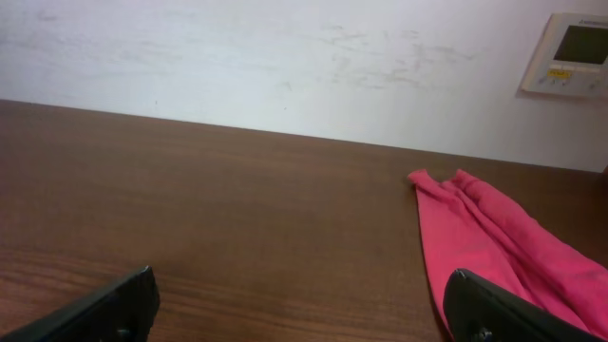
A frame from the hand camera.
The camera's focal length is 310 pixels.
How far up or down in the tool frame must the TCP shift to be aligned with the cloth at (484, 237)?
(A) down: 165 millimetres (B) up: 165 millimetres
A
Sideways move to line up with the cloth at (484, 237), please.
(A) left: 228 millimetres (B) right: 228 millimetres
B
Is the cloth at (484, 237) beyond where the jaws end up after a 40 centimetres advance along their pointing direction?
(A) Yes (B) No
B
